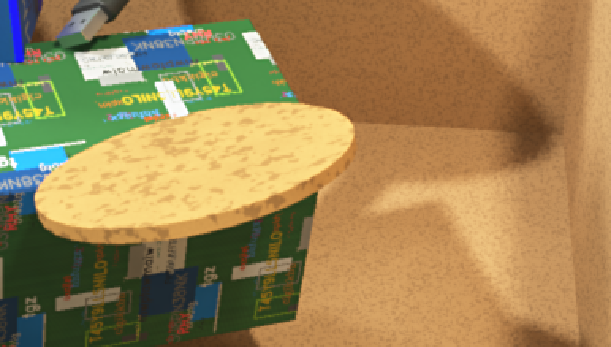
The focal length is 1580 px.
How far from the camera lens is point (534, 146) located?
2.104 feet

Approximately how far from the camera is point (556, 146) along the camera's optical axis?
64.1 centimetres

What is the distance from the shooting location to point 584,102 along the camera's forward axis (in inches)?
22.36

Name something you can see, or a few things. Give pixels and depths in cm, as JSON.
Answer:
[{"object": "coaster", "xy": [195, 173], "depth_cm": 40.4}]

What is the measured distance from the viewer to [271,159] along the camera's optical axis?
0.40 metres

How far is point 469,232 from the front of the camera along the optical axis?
593 millimetres

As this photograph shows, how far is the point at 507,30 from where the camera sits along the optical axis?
62.4 centimetres

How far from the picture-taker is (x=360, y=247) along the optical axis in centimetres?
58.4

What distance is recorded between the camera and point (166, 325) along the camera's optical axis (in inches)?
19.17

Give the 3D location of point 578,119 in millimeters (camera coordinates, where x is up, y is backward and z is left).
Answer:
(20, -587, -102)
